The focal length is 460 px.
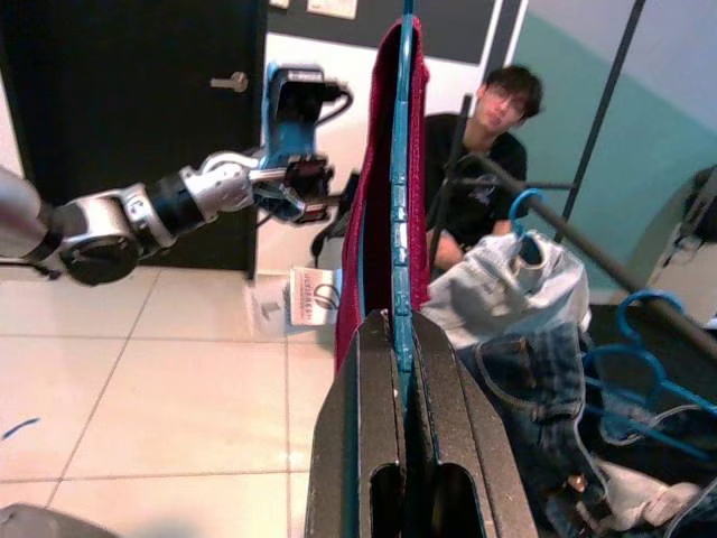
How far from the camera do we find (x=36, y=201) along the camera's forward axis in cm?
36.7

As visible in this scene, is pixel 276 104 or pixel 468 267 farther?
pixel 468 267

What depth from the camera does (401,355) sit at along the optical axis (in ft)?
0.273

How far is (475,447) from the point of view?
0.067m

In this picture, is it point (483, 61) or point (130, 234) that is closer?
point (130, 234)

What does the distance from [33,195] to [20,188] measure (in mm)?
13

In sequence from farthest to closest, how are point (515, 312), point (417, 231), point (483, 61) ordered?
point (483, 61) → point (515, 312) → point (417, 231)

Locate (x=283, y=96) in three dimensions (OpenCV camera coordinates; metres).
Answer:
(-0.067, -0.147, 0.396)

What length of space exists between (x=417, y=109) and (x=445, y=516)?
106mm

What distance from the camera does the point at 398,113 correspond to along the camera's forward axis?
0.120 metres

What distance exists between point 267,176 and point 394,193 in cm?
32.4

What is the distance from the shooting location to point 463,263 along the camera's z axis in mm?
645

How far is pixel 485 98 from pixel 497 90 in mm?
35

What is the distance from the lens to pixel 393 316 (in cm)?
9.0

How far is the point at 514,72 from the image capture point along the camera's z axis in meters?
1.163

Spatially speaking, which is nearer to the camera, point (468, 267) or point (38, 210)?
point (38, 210)

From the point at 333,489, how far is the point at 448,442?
0.018 meters

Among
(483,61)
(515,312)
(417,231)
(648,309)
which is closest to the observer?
(417,231)

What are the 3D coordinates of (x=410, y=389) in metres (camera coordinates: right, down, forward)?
(0.009, 0.022, 0.080)

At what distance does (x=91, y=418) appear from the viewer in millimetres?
1137

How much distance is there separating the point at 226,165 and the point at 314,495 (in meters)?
0.411

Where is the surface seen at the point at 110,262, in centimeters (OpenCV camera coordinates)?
(-22.9, -0.1, 41.2)

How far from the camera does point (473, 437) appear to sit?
6.8 cm
